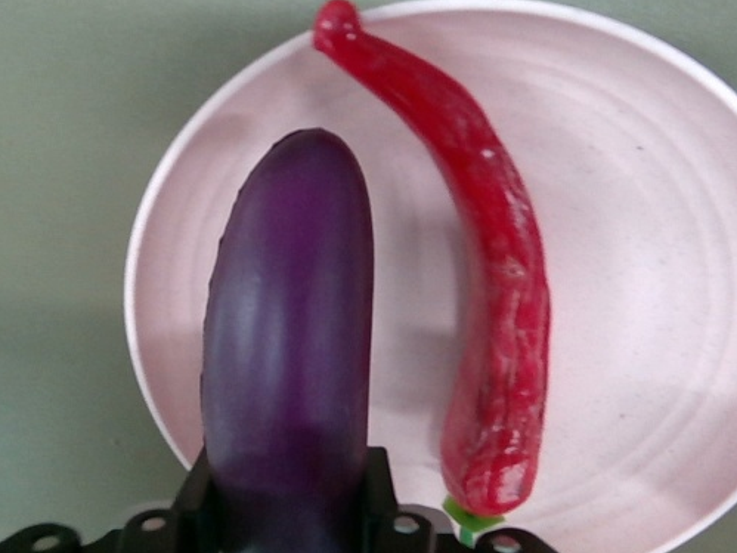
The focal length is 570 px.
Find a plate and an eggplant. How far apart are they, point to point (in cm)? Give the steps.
Plate: pixel (660, 181), depth ≈ 15.6 cm
Eggplant: pixel (287, 324), depth ≈ 11.7 cm
Difference in the image plane ≈ 10.6 cm
Depth difference = 15.6 − 11.7 = 3.9 cm
Distance = √(difference in the image plane² + depth difference²) = √(10.6² + 3.9²) = 11.3 cm
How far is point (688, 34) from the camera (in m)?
0.149
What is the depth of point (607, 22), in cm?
12.6
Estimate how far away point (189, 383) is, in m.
0.194
